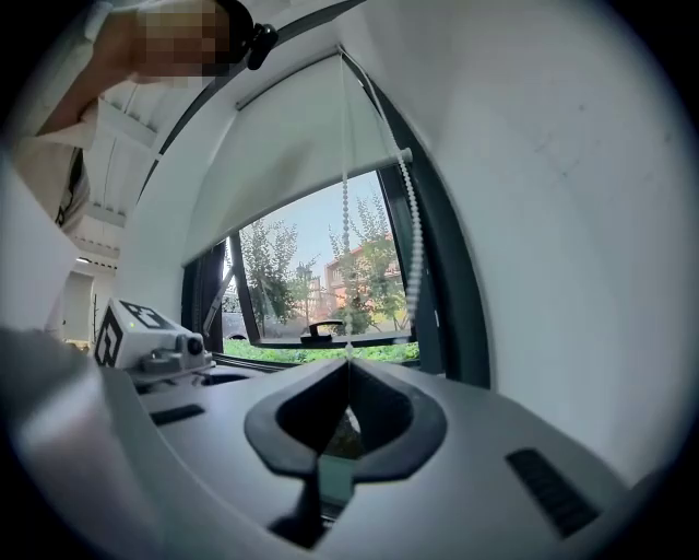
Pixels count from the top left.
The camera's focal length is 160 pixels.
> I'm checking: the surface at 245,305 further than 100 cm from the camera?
no
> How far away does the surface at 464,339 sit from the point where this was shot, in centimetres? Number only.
16
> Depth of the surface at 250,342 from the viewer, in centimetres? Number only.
62
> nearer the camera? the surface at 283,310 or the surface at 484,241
surface at 484,241
